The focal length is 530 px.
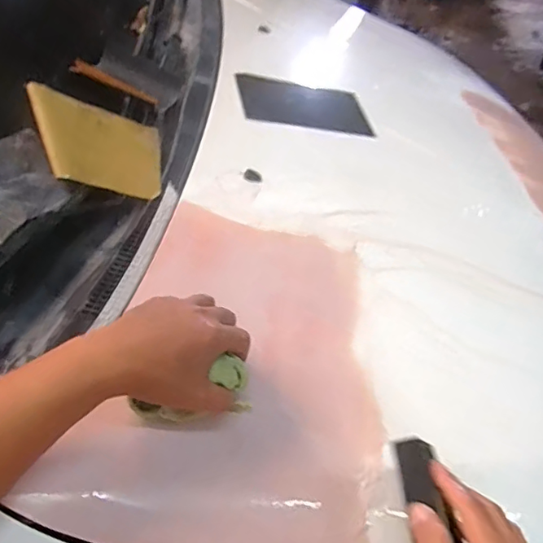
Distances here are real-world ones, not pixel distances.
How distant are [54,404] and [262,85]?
714mm

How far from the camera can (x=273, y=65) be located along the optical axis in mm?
985

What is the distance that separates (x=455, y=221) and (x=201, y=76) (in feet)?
1.581

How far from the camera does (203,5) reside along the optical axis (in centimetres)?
117.0

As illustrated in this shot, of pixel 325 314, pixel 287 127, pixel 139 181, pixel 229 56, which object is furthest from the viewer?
pixel 229 56

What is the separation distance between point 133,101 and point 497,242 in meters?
0.587

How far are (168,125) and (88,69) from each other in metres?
0.137

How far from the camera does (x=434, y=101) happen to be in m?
1.124

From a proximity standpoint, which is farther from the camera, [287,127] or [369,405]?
[287,127]

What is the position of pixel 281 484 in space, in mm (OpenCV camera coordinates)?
(8, 201, 499)

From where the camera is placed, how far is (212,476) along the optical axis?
1.598 ft

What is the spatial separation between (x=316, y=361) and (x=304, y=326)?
0.144 ft

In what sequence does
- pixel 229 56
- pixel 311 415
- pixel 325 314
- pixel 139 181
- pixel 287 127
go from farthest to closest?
pixel 229 56
pixel 287 127
pixel 139 181
pixel 325 314
pixel 311 415

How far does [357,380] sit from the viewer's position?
0.563 m

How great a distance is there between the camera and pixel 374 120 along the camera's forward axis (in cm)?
94.3

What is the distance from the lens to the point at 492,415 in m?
0.627

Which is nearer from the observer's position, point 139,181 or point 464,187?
point 139,181

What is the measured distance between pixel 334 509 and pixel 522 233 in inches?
21.50

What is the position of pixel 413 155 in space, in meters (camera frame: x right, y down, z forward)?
(0.225, -0.186, 0.885)

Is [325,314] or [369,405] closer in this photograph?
[369,405]

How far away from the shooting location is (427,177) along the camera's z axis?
857 mm

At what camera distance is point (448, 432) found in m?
0.593

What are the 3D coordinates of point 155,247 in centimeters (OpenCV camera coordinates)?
(-13.7, -2.8, 60.9)
